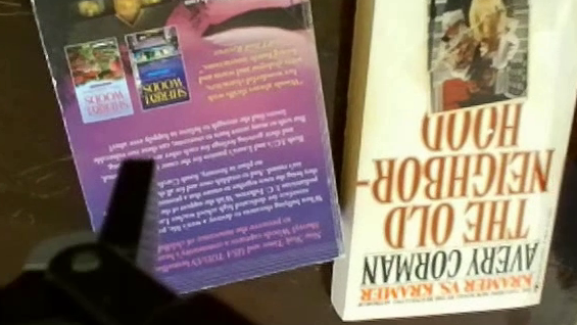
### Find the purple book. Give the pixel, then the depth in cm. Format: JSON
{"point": [218, 86], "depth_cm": 30.2}

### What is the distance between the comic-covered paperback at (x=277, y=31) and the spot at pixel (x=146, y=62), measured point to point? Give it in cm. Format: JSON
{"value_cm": null}

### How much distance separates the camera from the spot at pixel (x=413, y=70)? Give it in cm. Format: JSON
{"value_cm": 32.9}

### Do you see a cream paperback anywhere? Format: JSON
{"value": true}

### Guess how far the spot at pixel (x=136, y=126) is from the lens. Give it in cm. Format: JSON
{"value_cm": 30.2}

